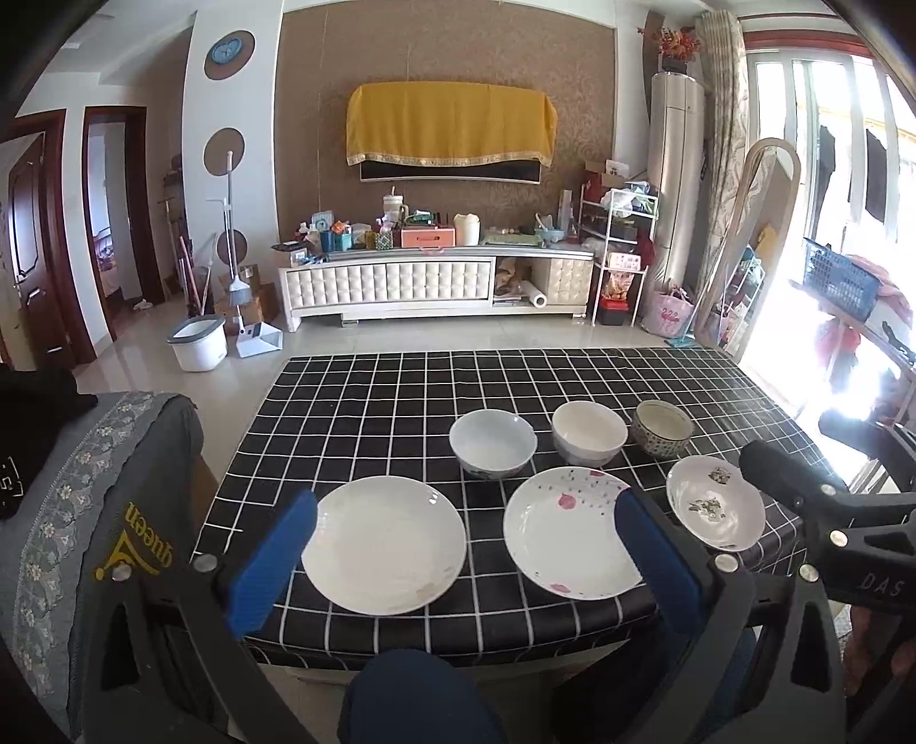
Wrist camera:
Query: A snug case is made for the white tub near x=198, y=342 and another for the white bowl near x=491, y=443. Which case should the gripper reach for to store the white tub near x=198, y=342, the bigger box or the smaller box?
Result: the bigger box
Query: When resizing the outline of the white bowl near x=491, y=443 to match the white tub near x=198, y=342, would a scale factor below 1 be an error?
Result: yes
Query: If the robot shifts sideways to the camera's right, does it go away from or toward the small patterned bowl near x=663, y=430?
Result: toward
